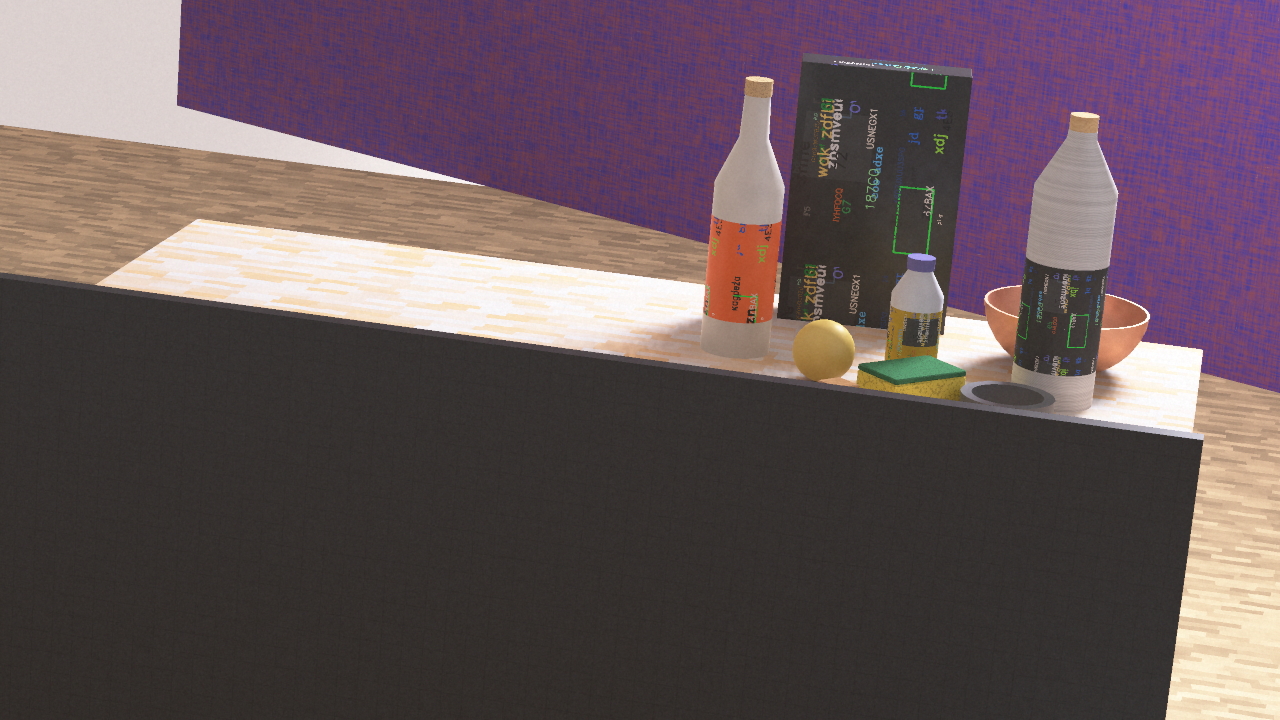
### Depth check: is the spot at (1043, 149) in front of the sponge at pixel (913, 377) from the camera's point of view? Reply YES or NO.
NO

### Depth check: is the box at pixel (870, 184) in front of the spot at (970, 158) from the camera's point of view? Reply YES or NO.
YES

### Depth check: is the spot at (151, 412) in front of the spot at (899, 248) from the camera's point of view? Reply YES or NO.
YES

### distance camera the bottle at pixel (1067, 270)
I need it in m.
Approximately 3.36 m.

